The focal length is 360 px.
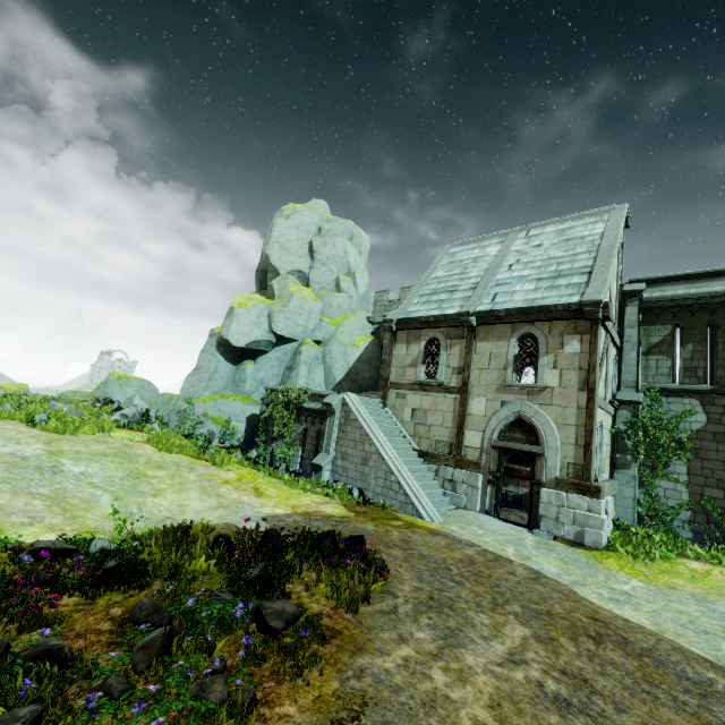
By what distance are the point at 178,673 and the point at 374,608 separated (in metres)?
2.98

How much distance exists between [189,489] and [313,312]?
13.9 meters

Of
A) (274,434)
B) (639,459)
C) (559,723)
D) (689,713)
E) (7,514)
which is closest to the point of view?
(559,723)

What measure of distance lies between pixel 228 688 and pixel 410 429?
12512 millimetres

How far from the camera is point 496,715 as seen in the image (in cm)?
395

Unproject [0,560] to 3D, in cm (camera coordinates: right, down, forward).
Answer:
(-553, 302, 554)

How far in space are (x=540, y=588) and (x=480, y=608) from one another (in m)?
2.11

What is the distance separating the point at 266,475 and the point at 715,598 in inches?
504

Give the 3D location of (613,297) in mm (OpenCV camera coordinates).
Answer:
(9988, -2593, 14430)

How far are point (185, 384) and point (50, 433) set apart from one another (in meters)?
10.3

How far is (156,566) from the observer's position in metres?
5.63

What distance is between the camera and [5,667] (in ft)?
11.5

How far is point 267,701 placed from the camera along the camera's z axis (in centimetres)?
367

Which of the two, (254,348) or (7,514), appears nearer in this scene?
(7,514)

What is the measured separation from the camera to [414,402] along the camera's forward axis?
15844 millimetres

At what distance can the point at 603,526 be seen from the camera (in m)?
10.3

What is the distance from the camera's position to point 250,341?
2075 cm

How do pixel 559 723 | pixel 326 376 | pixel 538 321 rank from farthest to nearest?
pixel 326 376, pixel 538 321, pixel 559 723

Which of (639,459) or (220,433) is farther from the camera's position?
(220,433)

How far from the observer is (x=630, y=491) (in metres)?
13.4

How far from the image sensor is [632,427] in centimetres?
1378

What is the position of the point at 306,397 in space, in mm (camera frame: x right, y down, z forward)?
(-2494, 1537, 16125)

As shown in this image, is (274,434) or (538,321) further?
(274,434)
